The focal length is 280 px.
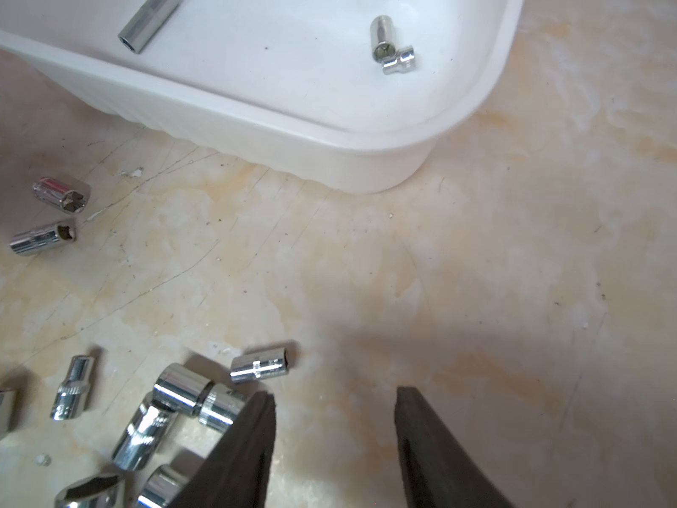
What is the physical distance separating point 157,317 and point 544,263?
0.21 m

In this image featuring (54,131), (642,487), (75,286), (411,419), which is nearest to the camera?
(411,419)

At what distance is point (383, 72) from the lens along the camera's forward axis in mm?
172

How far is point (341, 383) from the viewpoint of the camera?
14.1 centimetres

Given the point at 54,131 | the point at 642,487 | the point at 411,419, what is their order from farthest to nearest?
the point at 54,131
the point at 642,487
the point at 411,419

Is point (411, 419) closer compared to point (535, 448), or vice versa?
point (411, 419)

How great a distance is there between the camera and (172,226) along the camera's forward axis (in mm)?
160

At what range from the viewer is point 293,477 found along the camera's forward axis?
13.4 centimetres

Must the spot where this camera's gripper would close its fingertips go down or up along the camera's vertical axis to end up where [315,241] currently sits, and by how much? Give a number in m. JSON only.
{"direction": "up", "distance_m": 0.056}

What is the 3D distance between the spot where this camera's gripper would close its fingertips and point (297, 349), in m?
0.05

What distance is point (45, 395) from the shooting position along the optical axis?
0.471 ft

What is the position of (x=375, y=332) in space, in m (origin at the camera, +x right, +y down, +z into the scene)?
(0.019, 0.037, 0.146)

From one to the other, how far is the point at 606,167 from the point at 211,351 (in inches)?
9.17

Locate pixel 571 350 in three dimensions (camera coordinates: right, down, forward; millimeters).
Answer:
(114, 44, 142)

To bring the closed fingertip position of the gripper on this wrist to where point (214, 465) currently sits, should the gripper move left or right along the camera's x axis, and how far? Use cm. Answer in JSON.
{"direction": "left", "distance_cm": 2.7}

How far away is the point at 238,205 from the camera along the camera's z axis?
0.16 m

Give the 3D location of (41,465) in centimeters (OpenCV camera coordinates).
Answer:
(-14.6, 9.6, 13.7)

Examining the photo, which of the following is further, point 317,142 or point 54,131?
point 54,131

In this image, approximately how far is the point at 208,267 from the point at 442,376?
13.2 cm

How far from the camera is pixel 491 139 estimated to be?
0.17 m

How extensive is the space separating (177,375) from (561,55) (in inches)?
10.75

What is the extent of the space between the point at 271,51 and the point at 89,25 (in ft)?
0.39

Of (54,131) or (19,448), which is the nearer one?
(19,448)

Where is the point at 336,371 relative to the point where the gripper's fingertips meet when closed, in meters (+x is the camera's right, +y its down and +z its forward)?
(0.001, 0.005, 0.047)

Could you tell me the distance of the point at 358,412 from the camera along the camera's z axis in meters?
0.14

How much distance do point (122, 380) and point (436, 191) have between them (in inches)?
7.50

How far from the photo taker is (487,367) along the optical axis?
5.57 inches
